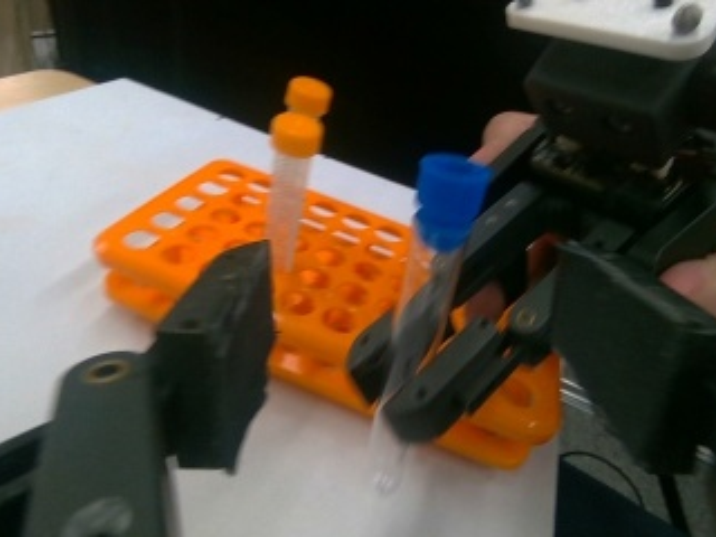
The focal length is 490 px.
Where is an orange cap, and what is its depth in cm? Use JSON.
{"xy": [296, 128], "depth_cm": 20.3}
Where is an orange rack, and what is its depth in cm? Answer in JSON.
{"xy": [202, 218], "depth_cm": 27.7}
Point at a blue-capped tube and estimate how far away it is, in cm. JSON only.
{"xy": [453, 177], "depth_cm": 11.1}
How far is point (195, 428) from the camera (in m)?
0.072
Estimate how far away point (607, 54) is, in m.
0.128
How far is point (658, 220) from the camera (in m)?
0.141
